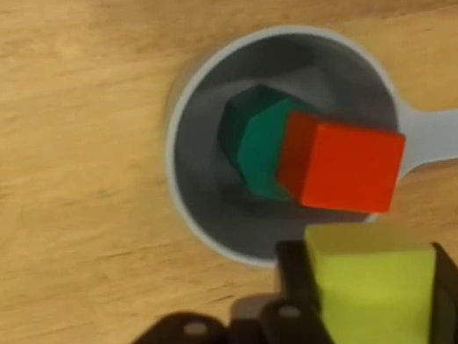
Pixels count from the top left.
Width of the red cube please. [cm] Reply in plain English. A gripper closing on the red cube needs an opening of about 2.9 cm.
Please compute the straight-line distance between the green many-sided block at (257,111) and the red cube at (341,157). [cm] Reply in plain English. A straight line from the green many-sided block at (257,111) to the red cube at (341,157) would be 4.1 cm long.
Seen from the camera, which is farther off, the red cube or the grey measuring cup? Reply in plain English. Seen from the camera, of the red cube and the grey measuring cup the further one is the grey measuring cup.
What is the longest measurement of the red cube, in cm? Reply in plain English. The physical length of the red cube comes to roughly 4.2 cm.
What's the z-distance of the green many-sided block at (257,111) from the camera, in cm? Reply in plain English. In camera coordinates, the green many-sided block at (257,111) has a depth of 23.8 cm.
